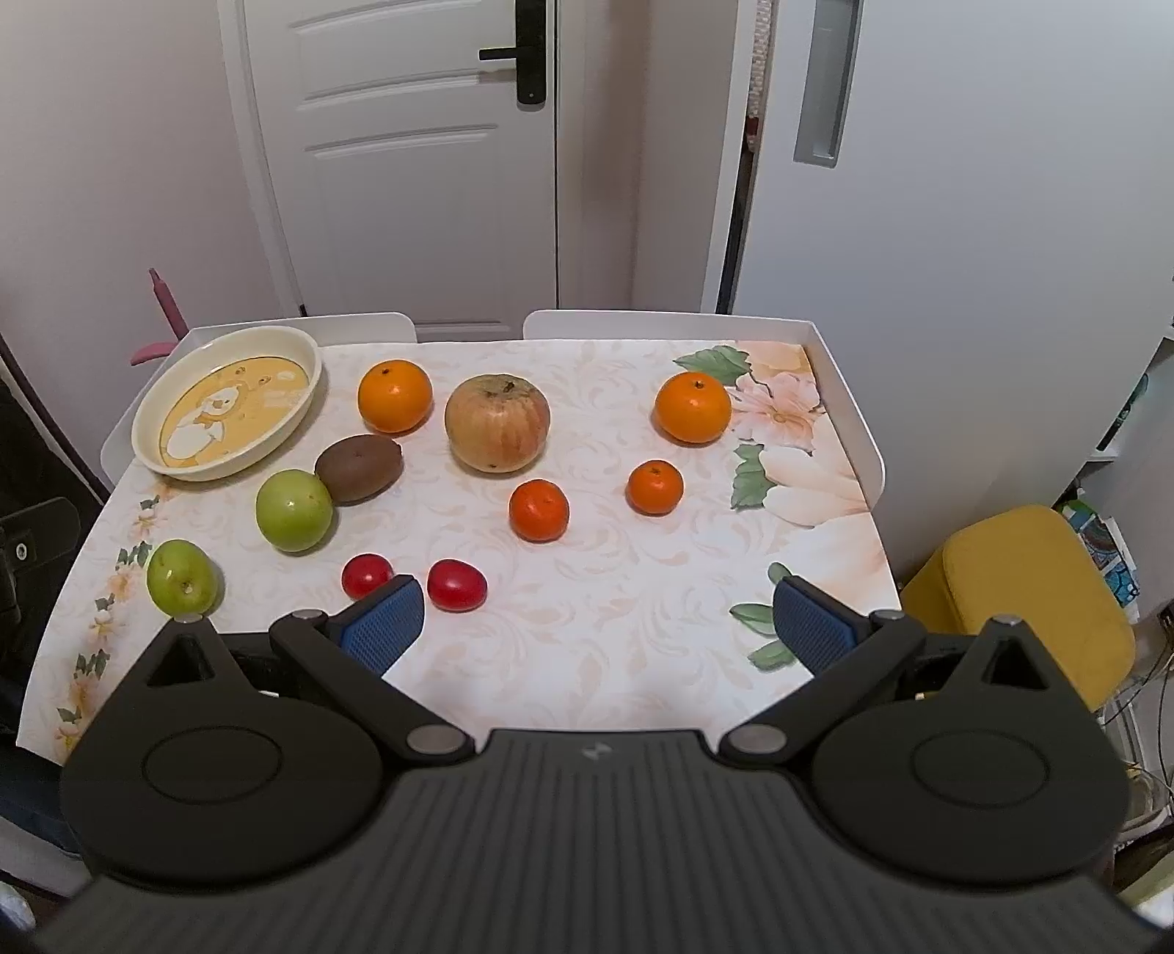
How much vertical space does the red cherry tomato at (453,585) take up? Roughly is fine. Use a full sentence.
As it sits, the red cherry tomato at (453,585) is 2 cm tall.
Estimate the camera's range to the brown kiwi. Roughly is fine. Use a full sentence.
The picture puts the brown kiwi at a depth of 35 cm.
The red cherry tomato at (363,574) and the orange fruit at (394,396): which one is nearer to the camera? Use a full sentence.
Between the red cherry tomato at (363,574) and the orange fruit at (394,396), the one more in the foreground is the red cherry tomato.
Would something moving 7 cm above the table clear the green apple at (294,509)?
Yes.
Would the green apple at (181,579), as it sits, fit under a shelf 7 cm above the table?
Yes.
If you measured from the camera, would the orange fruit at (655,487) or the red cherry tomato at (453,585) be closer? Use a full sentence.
Comparing how far the orange fruit at (655,487) and the red cherry tomato at (453,585) are from the camera, the nearer is the red cherry tomato.
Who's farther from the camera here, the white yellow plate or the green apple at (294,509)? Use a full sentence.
Comparing the white yellow plate with the green apple at (294,509), the object at greater depth is the white yellow plate.
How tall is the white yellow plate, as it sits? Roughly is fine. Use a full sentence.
As it sits, the white yellow plate is 3 cm tall.
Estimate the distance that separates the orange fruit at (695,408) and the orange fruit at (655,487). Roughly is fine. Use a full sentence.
The vector from the orange fruit at (695,408) to the orange fruit at (655,487) has a length of 8 cm.
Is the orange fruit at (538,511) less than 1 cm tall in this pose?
No.
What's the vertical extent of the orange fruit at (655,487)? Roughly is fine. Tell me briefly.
The orange fruit at (655,487) rises 3 cm from the table.
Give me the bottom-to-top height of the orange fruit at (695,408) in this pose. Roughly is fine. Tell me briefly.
The orange fruit at (695,408) rises 4 cm from the table.
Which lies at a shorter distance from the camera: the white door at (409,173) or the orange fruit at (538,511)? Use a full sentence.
In the depth comparison of the white door at (409,173) and the orange fruit at (538,511), the closer one is the orange fruit.
